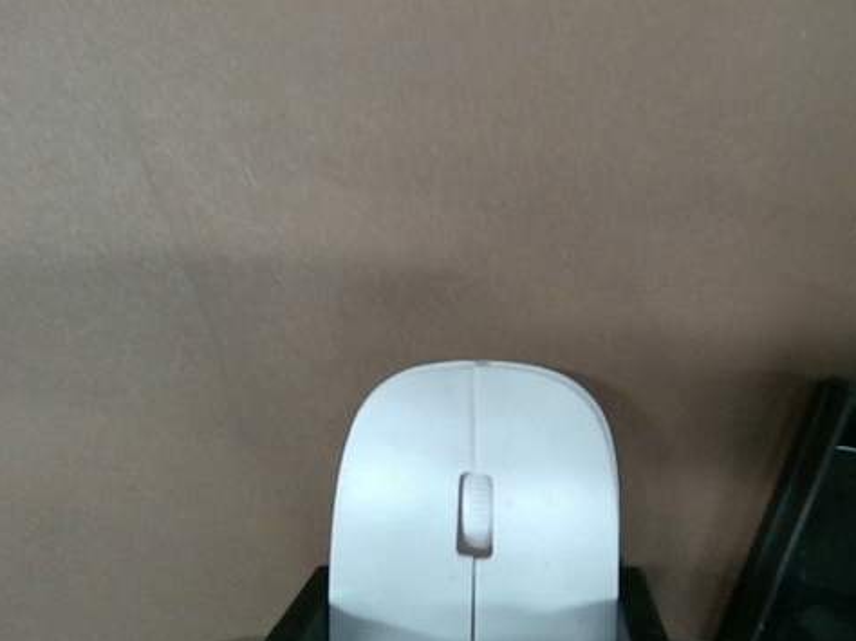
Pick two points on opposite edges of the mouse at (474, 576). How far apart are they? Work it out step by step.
Actual size ≈ 5.4 cm
Edge pixels: (331, 576), (616, 576)
Size in pixels = 616 - 331 = 285 px
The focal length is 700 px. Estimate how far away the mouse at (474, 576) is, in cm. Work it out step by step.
Distance = focal length * actual size / size in pixels = 700 * 5.4 / 285 = 13.3 cm
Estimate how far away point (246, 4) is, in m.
0.141
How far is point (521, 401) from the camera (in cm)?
13.3
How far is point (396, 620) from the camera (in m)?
0.132
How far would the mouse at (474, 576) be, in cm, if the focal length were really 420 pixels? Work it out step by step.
Distance = focal length * actual size / size in pixels = 420 * 5.4 / 285 = 8.0 cm
